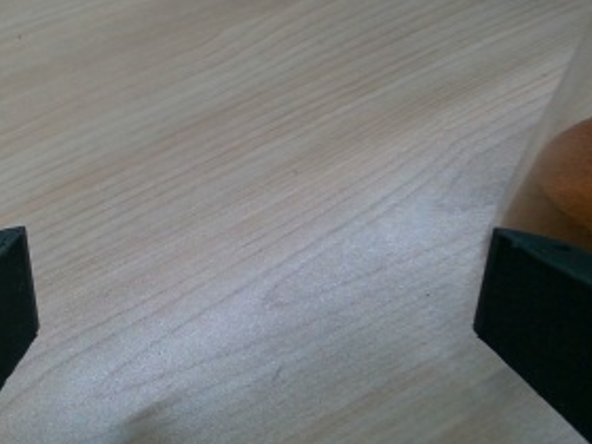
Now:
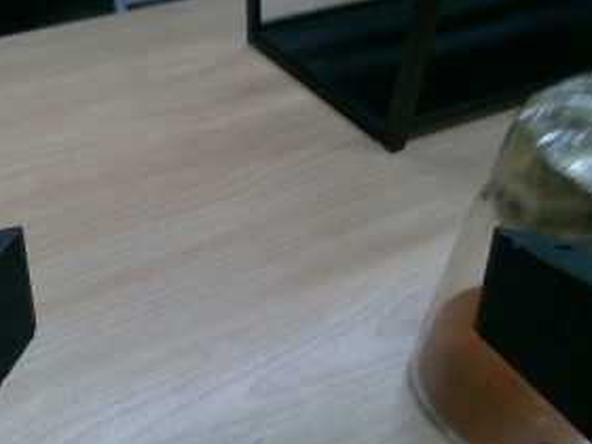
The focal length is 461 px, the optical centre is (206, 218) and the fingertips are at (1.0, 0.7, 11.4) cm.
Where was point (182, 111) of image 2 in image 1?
out of view
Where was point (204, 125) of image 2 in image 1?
out of view
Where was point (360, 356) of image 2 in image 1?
[414, 241]
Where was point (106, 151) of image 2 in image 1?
[64, 35]
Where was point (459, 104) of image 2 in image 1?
out of view
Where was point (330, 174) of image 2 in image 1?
[351, 22]
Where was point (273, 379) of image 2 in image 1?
[295, 283]
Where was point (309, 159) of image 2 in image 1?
[321, 7]
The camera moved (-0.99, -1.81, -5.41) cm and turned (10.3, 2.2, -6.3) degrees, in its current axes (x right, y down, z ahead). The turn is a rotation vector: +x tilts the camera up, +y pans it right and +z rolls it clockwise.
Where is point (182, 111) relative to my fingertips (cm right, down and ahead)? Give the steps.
Match in image 1: out of view, so can't triangulate
Depth ≈ 34.6 cm
Right of the camera = (x - centre x) * depth / focal length = (182 - 206) * 34.6 / 461 = -1.8 cm
Down from the camera = (y - centre y) * depth / focal length = (111 - 218) * 34.6 / 461 = -8.0 cm
From the fingertips = (right, down, depth) - fingertips = (-1.8, -8.0, 34.6) - (1.0, 0.7, 11.4) = (-2.8, -8.7, 23.2) cm
Between the fingers? no
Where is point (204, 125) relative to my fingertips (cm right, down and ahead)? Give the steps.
Match in image 1: out of view, so can't triangulate
Depth ≈ 32.7 cm
Right of the camera = (x - centre x) * depth / focal length = (204 - 206) * 32.7 / 461 = -0.1 cm
Down from the camera = (y - centre y) * depth / focal length = (125 - 218) * 32.7 / 461 = -6.6 cm
From the fingertips = (right, down, depth) - fingertips = (-0.1, -6.6, 32.7) - (1.0, 0.7, 11.4) = (-1.1, -7.3, 21.3) cm
Between the fingers? no
